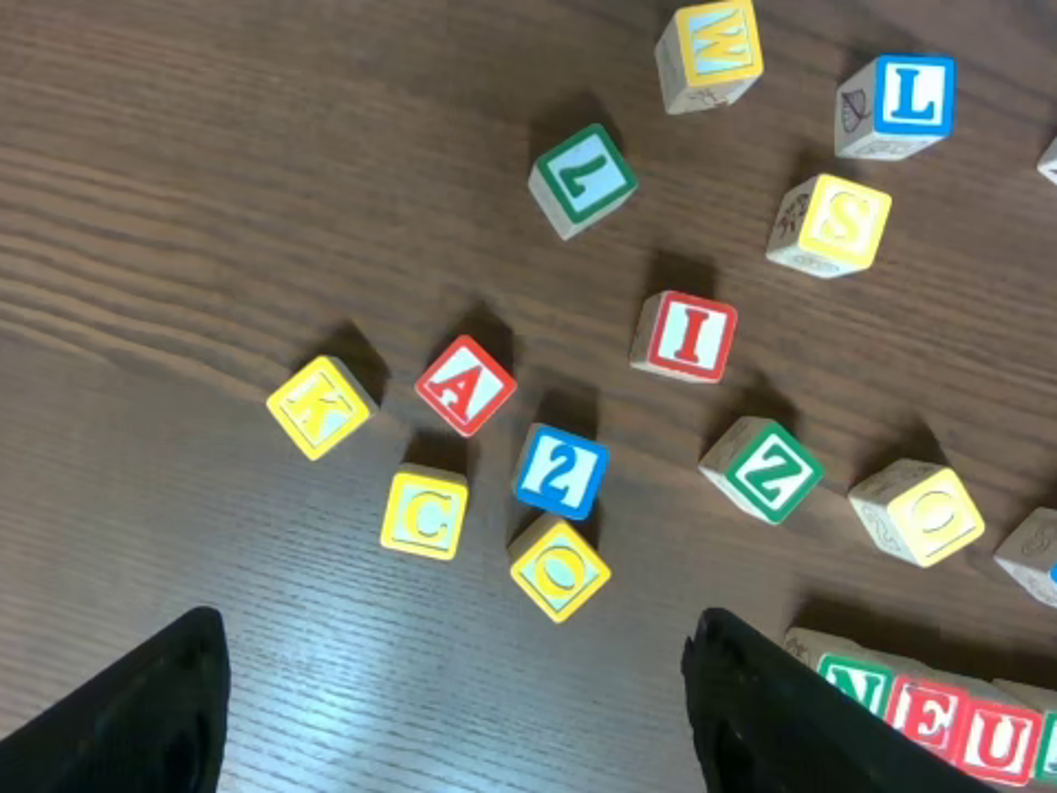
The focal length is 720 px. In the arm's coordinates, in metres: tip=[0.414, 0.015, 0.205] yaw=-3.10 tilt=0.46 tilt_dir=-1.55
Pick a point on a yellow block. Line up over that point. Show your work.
Yellow block: at (426, 514)
Going straight down, the gripper lands at: (444, 488)
Gap right in the image ≈ -0.006 m
Gap up in the image ≈ -0.011 m
Image right, in the arm's axes = (cos(yaw), sin(yaw)) = (cos(-3.10), sin(-3.10)) = (-0.999, -0.042)
Image up, in the arm's axes = (-sin(yaw), cos(yaw)) = (0.042, -0.999)
Move = gap right × image right + gap up × image up = -0.006 × (-0.999, -0.042) + (-0.011) × (0.042, -0.999) = (0.006, 0.011) m
Goal = tip + move = (0.414, 0.015) + (0.006, 0.011) = (0.420, 0.026) m
Distance to move = √(0.006² + 0.011²) = 0.013 m
Lined up before the move (within 0.02 m)? 0.013 < 0.02, so yes
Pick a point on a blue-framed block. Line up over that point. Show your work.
Blue-framed block: at (551, 498)
Going straight down, the gripper lands at: (444, 488)
Gap right in the image ≈ 0.042 m
Gap up in the image ≈ -0.004 m
Image right, in the arm's axes = (cos(yaw), sin(yaw)) = (cos(-3.10), sin(-3.10)) = (-0.999, -0.042)
Image up, in the arm's axes = (-sin(yaw), cos(yaw)) = (0.042, -0.999)
Move = gap right × image right + gap up × image up = 0.042 × (-0.999, -0.042) + (-0.004) × (0.042, -0.999) = (-0.042, 0.002) m
Goal = tip + move = (0.414, 0.015) + (-0.042, 0.002) = (0.372, 0.017) m
Distance to move = √((-0.042)² + 0.002²) = 0.042 m
Lined up before the move (within 0.02 m)? 0.042 ≥ 0.02, so no
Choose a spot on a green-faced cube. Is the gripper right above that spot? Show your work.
Green-faced cube: at (582, 175)
Going straight down, the gripper lands at: (444, 488)
Gap right in the image ≈ 0.052 m
Gap up in the image ≈ 0.120 m
Image right, in the arm's axes = (cos(yaw), sin(yaw)) = (cos(-3.10), sin(-3.10)) = (-0.999, -0.042)
Image up, in the arm's axes = (-sin(yaw), cos(yaw)) = (0.042, -0.999)
Move = gap right × image right + gap up × image up = 0.052 × (-0.999, -0.042) + 0.120 × (0.042, -0.999) = (-0.047, -0.122) m
Goal = tip + move = (0.414, 0.015) + (-0.047, -0.122) = (0.367, -0.107) m
Distance to move = √((-0.047)² + (-0.122)²) = 0.131 m
Lined up (within 0.02 m)? 0.131 ≥ 0.02, so no
